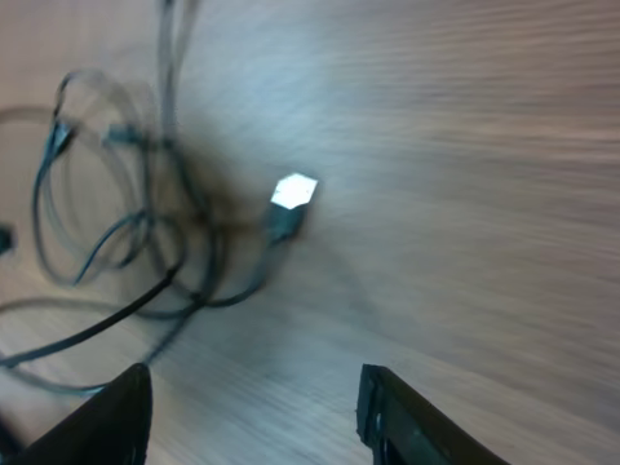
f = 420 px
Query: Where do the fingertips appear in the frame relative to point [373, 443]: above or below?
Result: above
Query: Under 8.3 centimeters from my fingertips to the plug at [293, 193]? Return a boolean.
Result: false
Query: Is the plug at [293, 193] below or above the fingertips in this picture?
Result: above
